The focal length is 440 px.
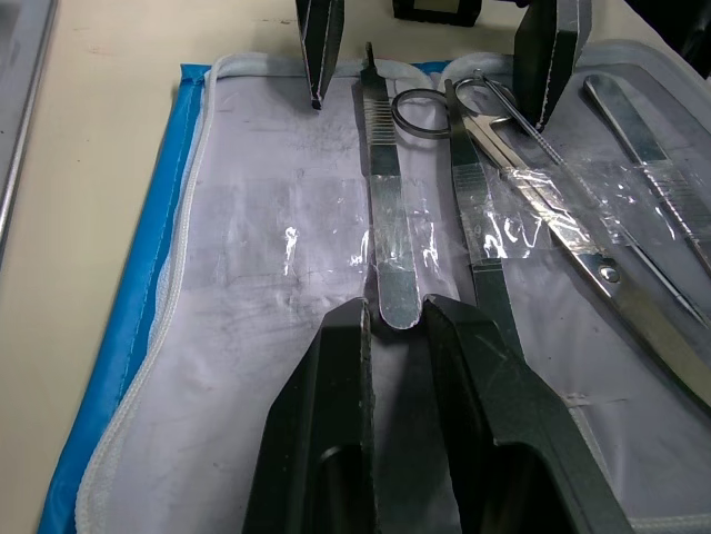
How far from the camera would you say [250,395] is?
9.3 centimetres

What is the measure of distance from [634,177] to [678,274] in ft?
0.114

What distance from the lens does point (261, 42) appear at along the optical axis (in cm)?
18.7

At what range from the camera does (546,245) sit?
0.382 ft

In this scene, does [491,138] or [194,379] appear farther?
[491,138]

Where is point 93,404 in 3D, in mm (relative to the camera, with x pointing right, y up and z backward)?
(-54, -29, -89)

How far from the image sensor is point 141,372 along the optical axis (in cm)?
9.4

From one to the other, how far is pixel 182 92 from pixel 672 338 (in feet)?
0.533

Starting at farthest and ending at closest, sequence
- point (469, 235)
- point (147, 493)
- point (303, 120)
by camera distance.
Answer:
1. point (303, 120)
2. point (469, 235)
3. point (147, 493)

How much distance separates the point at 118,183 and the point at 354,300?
0.095 metres

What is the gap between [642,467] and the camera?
0.086m

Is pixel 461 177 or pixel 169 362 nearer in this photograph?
pixel 169 362

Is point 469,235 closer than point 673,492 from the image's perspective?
No

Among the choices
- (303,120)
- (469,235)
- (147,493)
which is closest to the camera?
(147,493)

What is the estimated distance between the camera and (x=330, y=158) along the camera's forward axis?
13.5 cm

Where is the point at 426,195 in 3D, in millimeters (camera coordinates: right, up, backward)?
(21, 20, -127)

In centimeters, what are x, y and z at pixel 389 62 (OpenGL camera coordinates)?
(1.3, 7.5, -16.3)

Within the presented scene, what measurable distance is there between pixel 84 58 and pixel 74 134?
0.052 meters

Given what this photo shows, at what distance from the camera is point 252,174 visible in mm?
130

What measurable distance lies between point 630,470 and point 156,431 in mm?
96

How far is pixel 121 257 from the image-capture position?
12.3 cm

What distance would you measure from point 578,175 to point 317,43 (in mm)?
91

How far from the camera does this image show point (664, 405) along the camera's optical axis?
93mm
